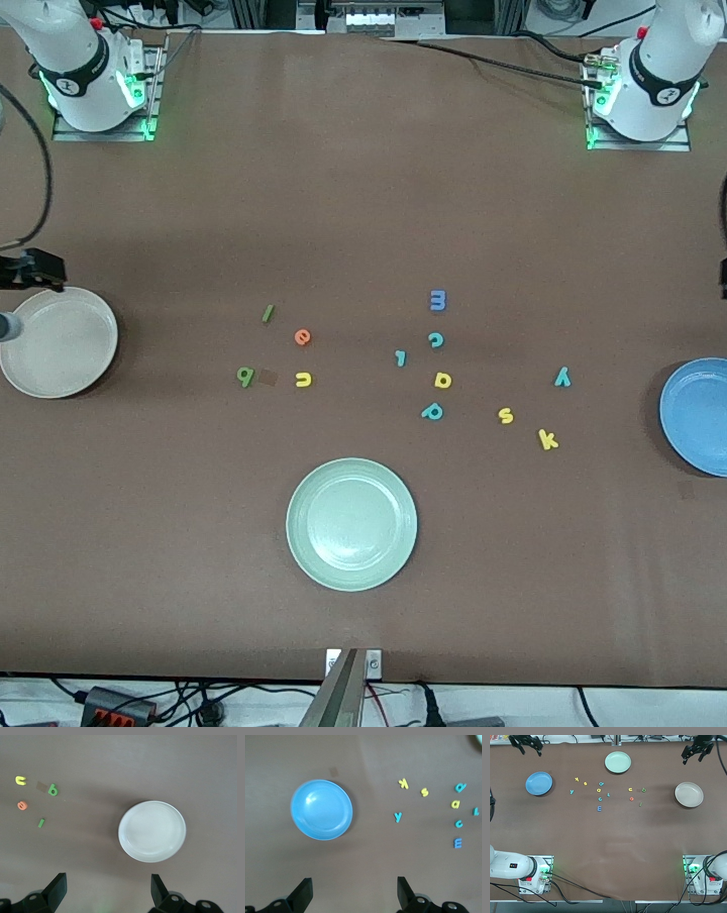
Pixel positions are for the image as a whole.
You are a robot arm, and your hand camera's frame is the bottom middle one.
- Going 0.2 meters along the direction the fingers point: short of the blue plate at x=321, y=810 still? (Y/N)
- Y
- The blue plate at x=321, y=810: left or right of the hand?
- left
